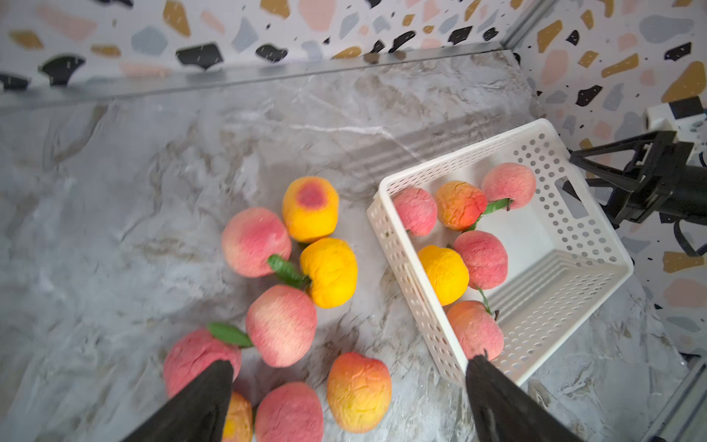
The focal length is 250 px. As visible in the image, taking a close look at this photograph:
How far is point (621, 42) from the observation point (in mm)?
454

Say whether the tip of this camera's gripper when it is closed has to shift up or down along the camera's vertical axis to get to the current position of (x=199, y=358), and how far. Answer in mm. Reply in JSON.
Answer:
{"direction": "down", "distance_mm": 54}

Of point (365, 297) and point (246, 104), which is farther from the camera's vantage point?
point (246, 104)

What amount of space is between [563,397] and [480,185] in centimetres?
32.8

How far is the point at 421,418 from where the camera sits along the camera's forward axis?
0.31m

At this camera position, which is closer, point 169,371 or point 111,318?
point 169,371

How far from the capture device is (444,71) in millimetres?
482

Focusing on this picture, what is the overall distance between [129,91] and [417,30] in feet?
1.54

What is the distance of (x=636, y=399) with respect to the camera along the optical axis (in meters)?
0.41

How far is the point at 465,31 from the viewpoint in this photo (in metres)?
0.52

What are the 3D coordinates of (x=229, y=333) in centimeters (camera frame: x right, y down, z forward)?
(-11.4, 9.2, 23.7)

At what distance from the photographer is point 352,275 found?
0.888 ft

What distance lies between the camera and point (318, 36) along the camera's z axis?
0.39 m

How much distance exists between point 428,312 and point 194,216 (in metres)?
0.30

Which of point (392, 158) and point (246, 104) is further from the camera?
point (392, 158)

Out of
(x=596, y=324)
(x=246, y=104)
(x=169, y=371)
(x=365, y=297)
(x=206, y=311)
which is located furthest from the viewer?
(x=596, y=324)

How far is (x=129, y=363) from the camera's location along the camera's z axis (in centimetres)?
24.5

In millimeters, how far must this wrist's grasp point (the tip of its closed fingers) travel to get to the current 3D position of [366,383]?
173

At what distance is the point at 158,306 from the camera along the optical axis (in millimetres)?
263

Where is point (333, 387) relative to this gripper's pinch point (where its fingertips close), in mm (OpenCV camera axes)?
(-16, 99, 156)

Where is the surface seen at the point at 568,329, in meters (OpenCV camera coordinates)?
(0.277, 0.117, 0.311)

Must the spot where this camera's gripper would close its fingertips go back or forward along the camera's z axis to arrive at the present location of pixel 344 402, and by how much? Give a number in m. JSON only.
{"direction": "forward", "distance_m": 0.143}

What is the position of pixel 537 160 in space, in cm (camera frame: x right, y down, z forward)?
(33.8, -11.7, 44.4)

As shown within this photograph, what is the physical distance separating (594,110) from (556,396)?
526 millimetres

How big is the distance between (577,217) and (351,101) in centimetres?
42.1

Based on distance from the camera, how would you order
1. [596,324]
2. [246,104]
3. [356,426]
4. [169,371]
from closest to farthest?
[169,371] < [356,426] < [246,104] < [596,324]

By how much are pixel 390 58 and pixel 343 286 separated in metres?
0.42
